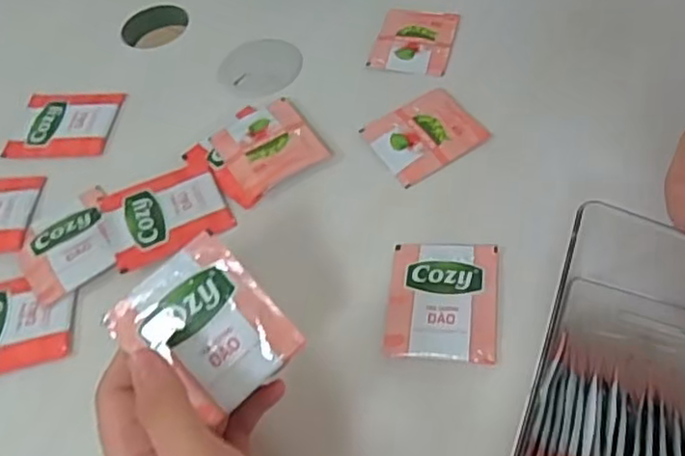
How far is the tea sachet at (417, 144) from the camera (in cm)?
47.4
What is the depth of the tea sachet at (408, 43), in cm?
54.1
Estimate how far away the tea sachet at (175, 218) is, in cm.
43.6
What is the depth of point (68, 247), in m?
0.42
